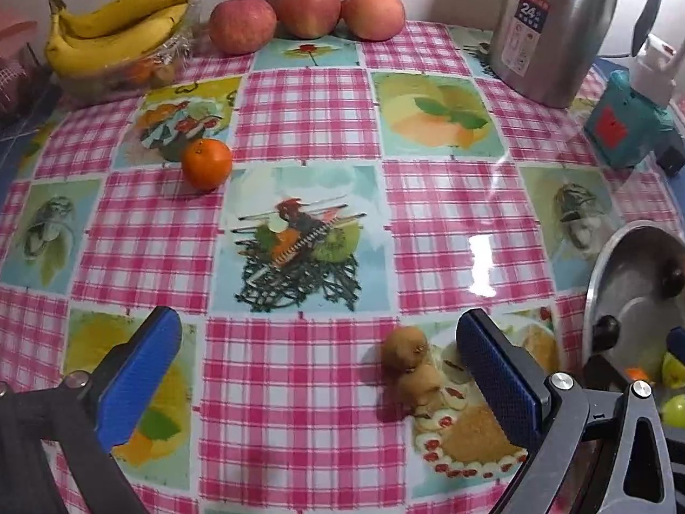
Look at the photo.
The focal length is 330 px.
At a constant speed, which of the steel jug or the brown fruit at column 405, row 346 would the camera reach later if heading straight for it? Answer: the steel jug
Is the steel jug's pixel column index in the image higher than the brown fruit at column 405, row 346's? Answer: yes
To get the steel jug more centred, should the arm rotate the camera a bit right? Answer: yes
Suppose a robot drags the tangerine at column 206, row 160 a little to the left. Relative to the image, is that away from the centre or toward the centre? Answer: away from the centre
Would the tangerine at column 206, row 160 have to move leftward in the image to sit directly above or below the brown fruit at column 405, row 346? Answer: no
